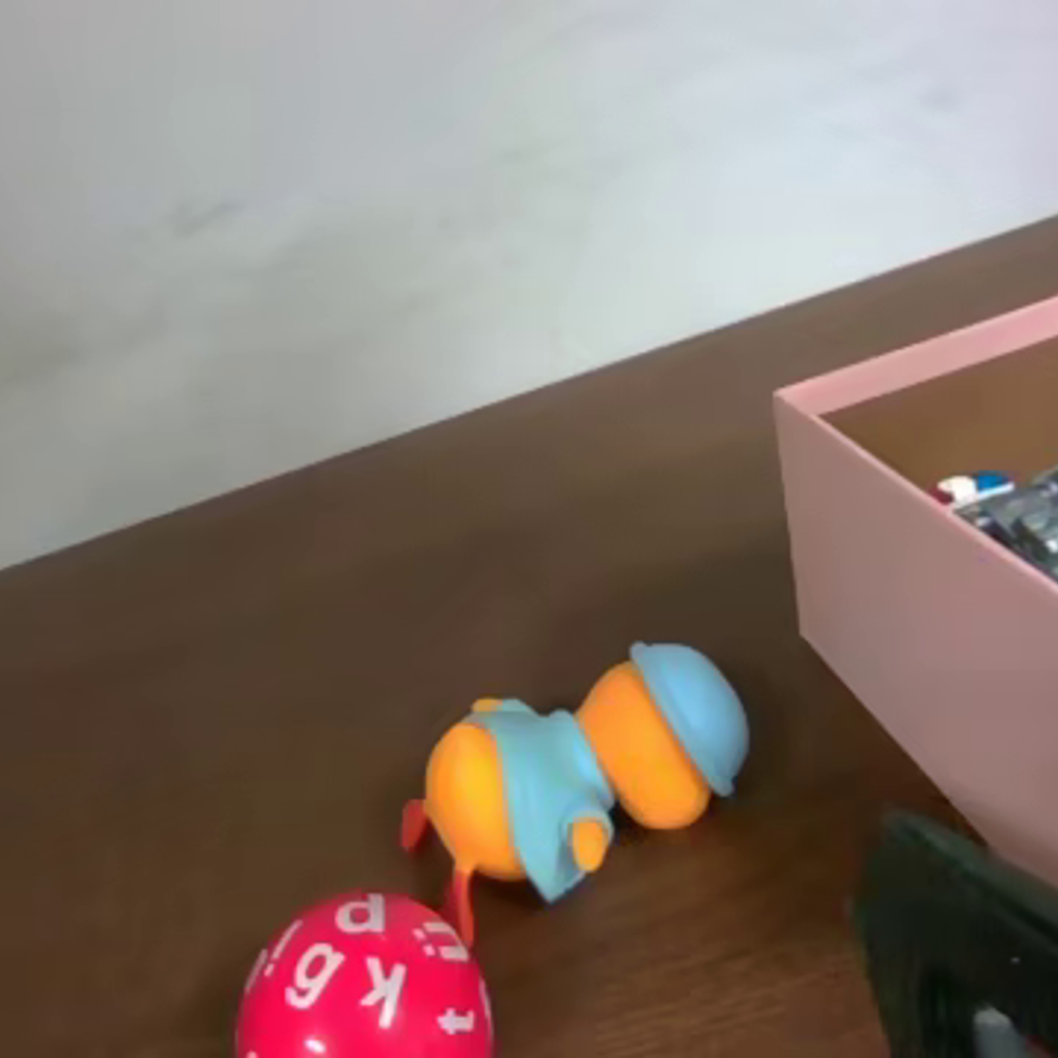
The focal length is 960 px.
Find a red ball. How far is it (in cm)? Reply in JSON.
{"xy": [365, 988], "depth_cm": 21.2}
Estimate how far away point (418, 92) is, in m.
0.537
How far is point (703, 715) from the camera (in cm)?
28.0
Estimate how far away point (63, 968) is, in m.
0.323
